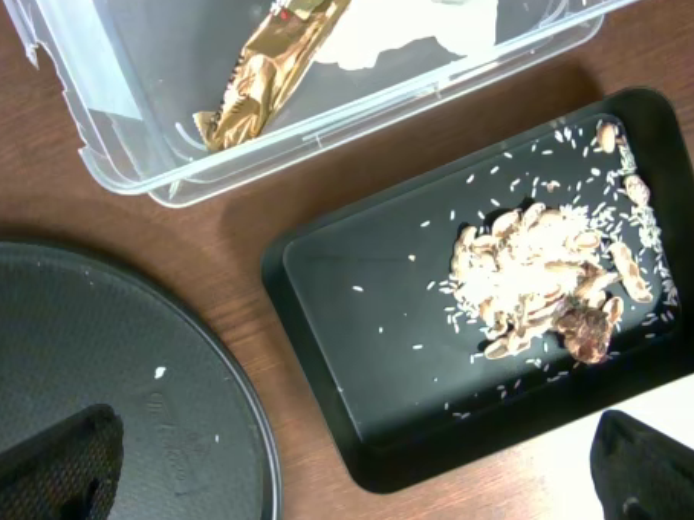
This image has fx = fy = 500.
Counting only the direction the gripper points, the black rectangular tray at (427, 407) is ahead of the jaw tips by 8.1 in.
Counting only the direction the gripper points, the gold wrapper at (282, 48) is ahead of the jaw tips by 9.2 in.
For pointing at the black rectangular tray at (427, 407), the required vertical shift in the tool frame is down.
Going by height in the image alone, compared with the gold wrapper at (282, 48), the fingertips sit lower.
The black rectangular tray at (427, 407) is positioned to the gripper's right.
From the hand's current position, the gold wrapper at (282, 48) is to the left.
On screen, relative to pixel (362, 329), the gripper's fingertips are lower.
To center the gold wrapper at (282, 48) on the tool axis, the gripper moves 1.7 in left and 2.4 in up.
